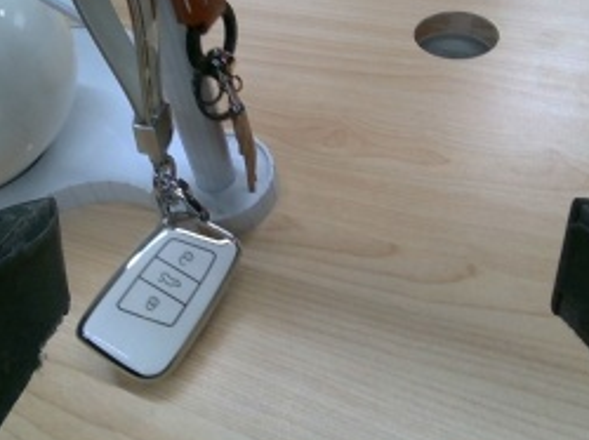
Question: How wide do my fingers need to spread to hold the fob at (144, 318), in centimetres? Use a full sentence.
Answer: To fit around the fob at (144, 318), the fingers should spread 3.9 centimetres.

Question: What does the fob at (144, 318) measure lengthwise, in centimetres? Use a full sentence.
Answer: The real-world length of the fob at (144, 318) comes to approximately 6.4 centimetres.

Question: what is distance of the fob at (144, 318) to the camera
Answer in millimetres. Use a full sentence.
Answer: The fob at (144, 318) sits 195 millimetres from the camera.

